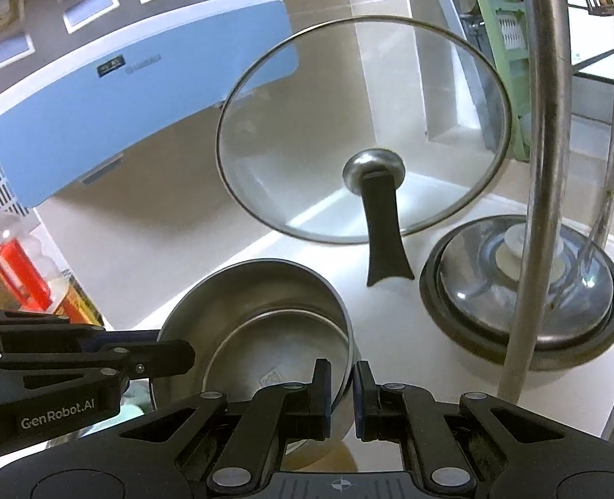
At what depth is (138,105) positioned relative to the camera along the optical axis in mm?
282

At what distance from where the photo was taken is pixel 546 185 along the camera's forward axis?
0.418 feet

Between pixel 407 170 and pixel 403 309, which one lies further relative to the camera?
pixel 407 170

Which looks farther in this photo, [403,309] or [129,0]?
[403,309]

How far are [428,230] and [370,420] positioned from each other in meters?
0.459

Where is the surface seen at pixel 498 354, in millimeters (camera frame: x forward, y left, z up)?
(232, -133, -72)

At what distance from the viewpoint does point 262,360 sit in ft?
0.627

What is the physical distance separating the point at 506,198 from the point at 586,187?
116 mm

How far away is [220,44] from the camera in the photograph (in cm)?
30.9

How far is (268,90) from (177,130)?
0.125 meters

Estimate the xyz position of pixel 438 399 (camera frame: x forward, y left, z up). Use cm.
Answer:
(30.4, -11.6, -13.3)

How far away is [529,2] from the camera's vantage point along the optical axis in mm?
93

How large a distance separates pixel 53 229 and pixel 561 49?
1.374 feet

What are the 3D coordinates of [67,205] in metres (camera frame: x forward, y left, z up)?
(0.328, 0.246, 0.049)

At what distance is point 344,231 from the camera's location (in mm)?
544

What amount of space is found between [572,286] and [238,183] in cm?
36.5

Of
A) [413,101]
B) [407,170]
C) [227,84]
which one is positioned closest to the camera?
[227,84]

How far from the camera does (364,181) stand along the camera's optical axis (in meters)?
0.367

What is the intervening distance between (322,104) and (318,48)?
0.266 ft

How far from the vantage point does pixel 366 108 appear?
0.550 meters

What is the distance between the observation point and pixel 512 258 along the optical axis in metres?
0.279

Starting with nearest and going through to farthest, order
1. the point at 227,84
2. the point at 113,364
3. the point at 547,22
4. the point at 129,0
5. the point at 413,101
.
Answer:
the point at 547,22, the point at 113,364, the point at 129,0, the point at 227,84, the point at 413,101
